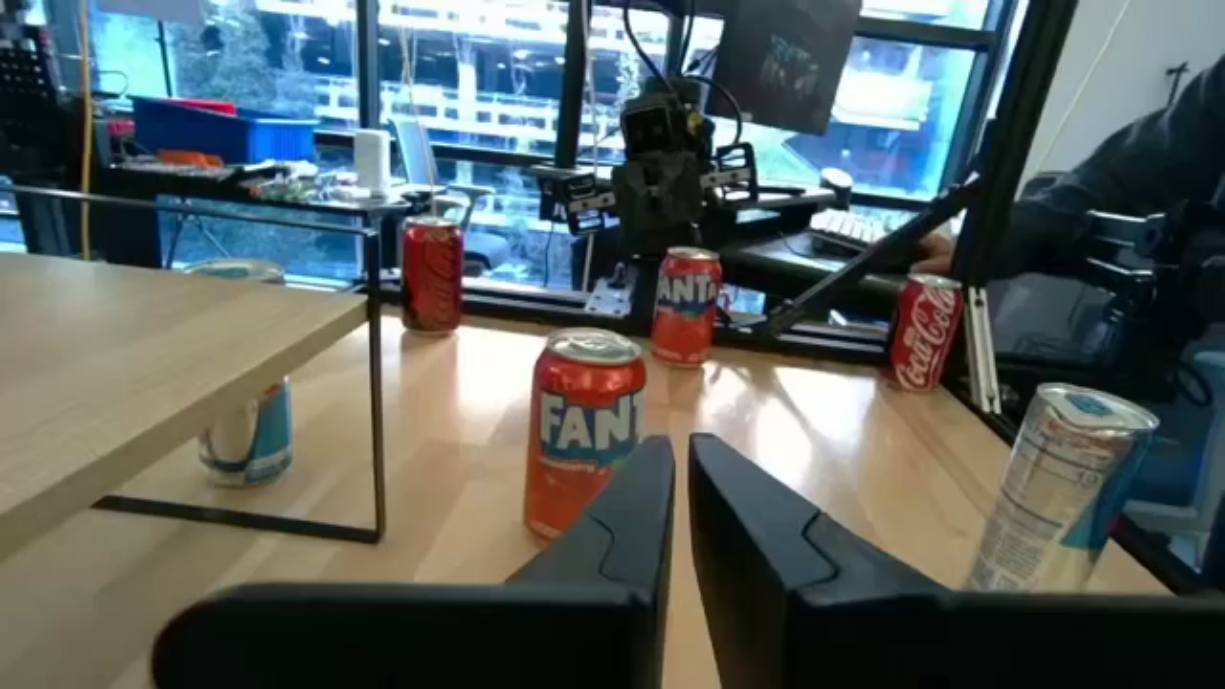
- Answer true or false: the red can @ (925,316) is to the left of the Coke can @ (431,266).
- false
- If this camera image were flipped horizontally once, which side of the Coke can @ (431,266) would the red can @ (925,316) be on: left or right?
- left
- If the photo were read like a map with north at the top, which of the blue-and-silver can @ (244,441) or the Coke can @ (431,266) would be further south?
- the blue-and-silver can
